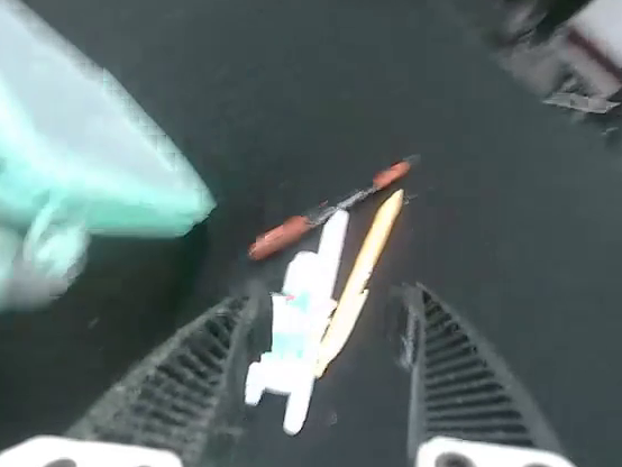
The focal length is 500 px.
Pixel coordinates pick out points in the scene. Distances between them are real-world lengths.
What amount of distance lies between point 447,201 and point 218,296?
0.616ft

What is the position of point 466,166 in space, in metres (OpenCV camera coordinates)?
(0.125, -0.054, 0.402)

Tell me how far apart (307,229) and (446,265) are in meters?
0.108

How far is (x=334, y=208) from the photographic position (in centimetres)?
36.3

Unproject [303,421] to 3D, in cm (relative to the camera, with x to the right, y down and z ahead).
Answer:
(-0.4, 11.6, 31.5)

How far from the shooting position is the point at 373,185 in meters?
0.375

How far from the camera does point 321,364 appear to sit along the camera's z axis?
32.7 centimetres

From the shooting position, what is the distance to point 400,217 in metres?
0.374

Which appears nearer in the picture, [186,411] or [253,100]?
[186,411]

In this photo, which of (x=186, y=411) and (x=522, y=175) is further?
(x=522, y=175)

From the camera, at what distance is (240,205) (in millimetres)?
346

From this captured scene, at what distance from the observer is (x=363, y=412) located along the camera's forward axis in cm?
32.6

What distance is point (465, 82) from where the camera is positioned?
0.428m

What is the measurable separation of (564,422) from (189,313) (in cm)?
27.4

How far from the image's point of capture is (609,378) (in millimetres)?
379

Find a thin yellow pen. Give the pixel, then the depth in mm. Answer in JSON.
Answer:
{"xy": [363, 265], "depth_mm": 355}

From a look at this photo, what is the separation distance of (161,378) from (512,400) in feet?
0.209

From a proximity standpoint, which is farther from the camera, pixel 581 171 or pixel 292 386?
pixel 581 171
